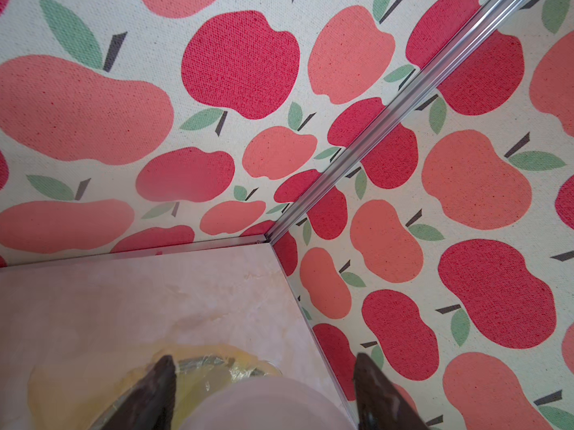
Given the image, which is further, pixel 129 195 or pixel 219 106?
pixel 129 195

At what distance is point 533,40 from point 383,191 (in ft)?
1.098

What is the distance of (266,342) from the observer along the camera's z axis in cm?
61.0

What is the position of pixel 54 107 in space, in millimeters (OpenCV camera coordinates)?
(-255, -110, 274)

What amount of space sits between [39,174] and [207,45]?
0.263 m

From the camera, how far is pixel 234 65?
0.359 meters

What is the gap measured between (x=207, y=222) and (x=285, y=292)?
27.7 cm

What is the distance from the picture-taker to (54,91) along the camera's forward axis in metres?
0.264

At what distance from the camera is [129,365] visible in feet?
1.369

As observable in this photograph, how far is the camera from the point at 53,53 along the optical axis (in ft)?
0.791

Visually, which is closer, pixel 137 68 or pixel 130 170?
pixel 137 68

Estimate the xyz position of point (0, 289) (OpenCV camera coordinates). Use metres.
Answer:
(-0.423, 0.103, 0.364)

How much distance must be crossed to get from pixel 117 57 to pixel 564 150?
651 millimetres

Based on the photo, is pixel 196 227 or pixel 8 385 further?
pixel 196 227

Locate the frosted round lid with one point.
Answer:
(267, 421)

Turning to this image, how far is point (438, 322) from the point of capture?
0.586 metres

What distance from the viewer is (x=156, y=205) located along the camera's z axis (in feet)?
1.587

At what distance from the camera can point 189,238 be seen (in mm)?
637
